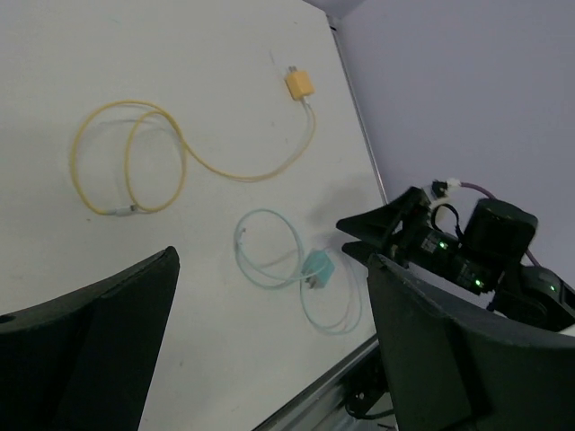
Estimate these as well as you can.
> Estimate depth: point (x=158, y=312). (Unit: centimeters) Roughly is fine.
13 centimeters
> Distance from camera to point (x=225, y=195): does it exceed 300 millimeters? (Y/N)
Y
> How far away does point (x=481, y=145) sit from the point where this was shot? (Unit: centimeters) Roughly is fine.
71 centimeters
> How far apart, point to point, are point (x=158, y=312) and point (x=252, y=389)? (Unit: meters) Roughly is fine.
0.36 meters
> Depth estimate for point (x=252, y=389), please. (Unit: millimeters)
435 millimeters
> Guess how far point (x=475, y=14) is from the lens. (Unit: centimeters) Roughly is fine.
68 centimeters
